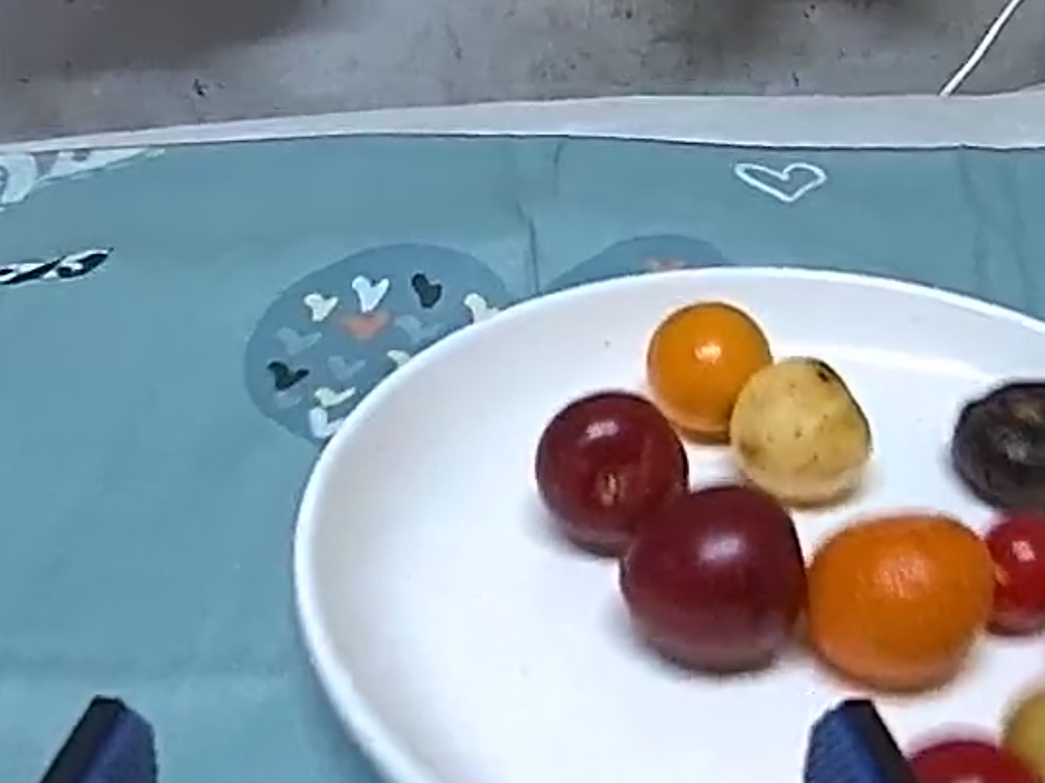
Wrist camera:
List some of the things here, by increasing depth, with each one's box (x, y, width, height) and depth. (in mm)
orange fruit: [804, 514, 191, 177]; 241 mm
dark red fruit: [620, 483, 186, 190]; 252 mm
dark red fruit: [535, 391, 154, 161]; 288 mm
yellow potato: [727, 358, 145, 150]; 303 mm
orange fruit: [647, 302, 125, 140]; 333 mm

